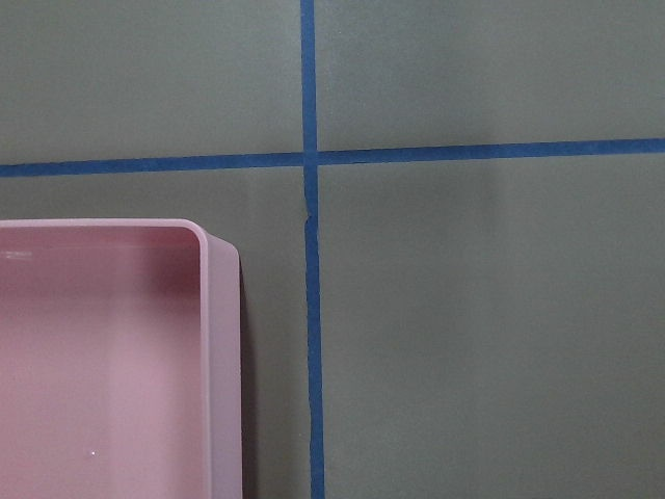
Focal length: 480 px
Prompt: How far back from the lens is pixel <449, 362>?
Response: 0.350 meters

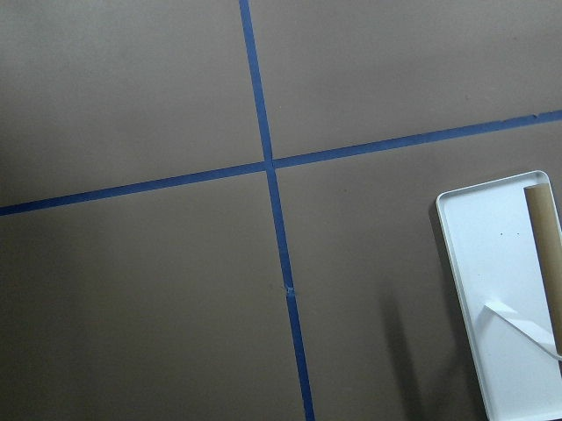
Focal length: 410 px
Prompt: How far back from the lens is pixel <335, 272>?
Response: 0.423 meters

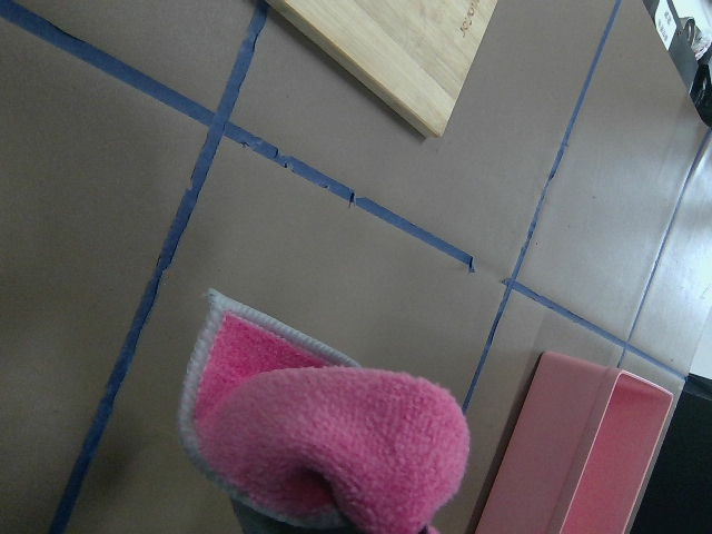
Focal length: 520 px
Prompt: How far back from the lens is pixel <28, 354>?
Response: 0.298 meters

